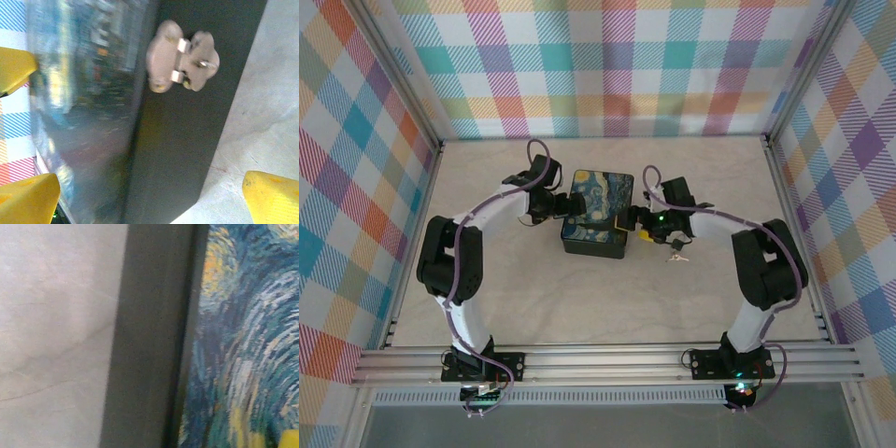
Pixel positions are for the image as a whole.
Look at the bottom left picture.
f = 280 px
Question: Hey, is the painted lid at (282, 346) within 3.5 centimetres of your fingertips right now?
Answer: no

